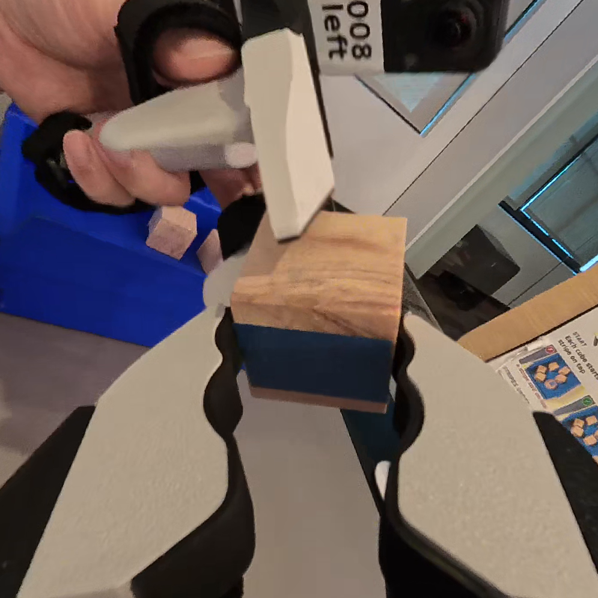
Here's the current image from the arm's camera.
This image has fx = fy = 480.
Estimate depth: the point at column 447, row 118. 341.4 centimeters
Give me the depth of the point at column 150, row 326. 40.4 centimeters
Is the blue bin located at column 92, row 271 nearer to the point the photo was taken from than the wooden cube located at column 323, row 283? Return a boolean. false
Say how far the wooden cube located at column 323, row 283 is from the blue bin located at column 92, row 271. 27.4 centimeters
The point at column 509, row 213 and the point at column 482, row 130: which one is nearer to the camera? the point at column 482, row 130
Quick one: the point at column 69, row 21 or the point at column 301, row 147, which is farther out from the camera? the point at column 69, row 21
What's the z-distance of the point at column 389, row 60 from the camera? 22.3 centimeters
